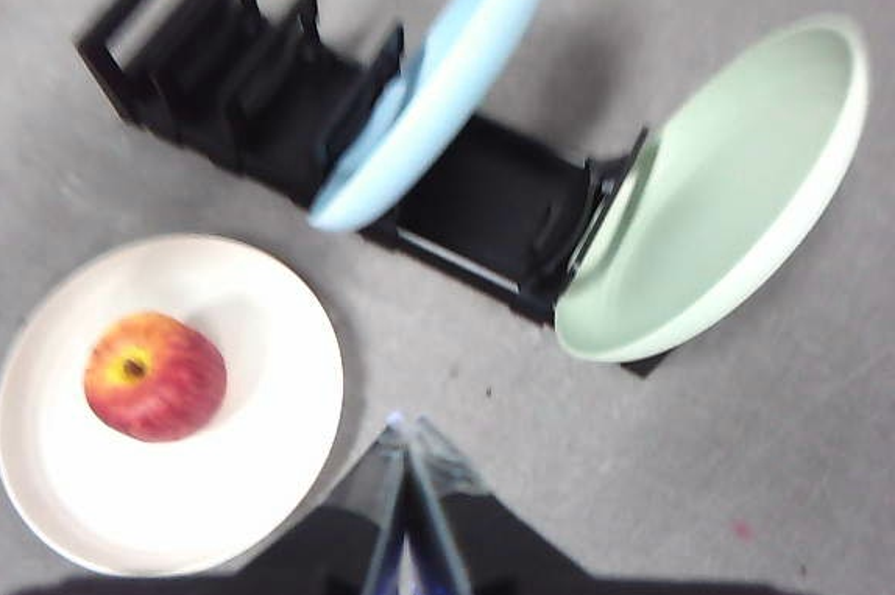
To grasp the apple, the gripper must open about 7.2 cm.
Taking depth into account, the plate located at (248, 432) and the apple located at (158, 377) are 7.6 cm apart.
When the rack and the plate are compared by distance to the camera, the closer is the plate.
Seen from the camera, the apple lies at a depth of 36.6 cm.
